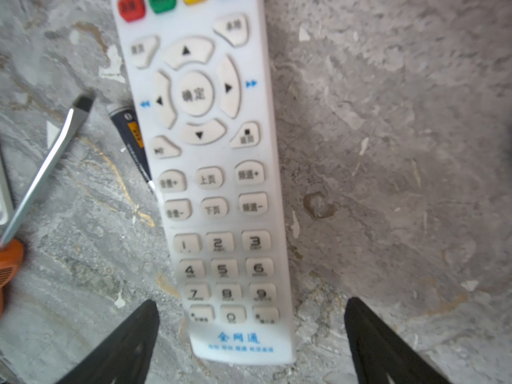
Suppose a depth sensor read the screwdriver at (41, 173) as exactly as far away as the face-up keypad remote at (220, 186), and the reading for the face-up keypad remote at (220, 186) was accurate. Was the reading for the screwdriver at (41, 173) too low or too high?
too low
To bring the camera into contact with one of the screwdriver at (41, 173) or the face-up keypad remote at (220, 186), which needs less travel?
the face-up keypad remote
To shift the view from the dark battery at (130, 133) toward the screwdriver at (41, 173), should the camera pan right or left?
left
Wiping the photo from its right edge toward its left edge, which gets reached sooner, the face-up keypad remote at (220, 186) or the screwdriver at (41, 173)?
the face-up keypad remote
If a robot used the dark battery at (130, 133)'s position as its estimate of where the face-up keypad remote at (220, 186) is, which way would that estimate be off in the image, left or right?
left
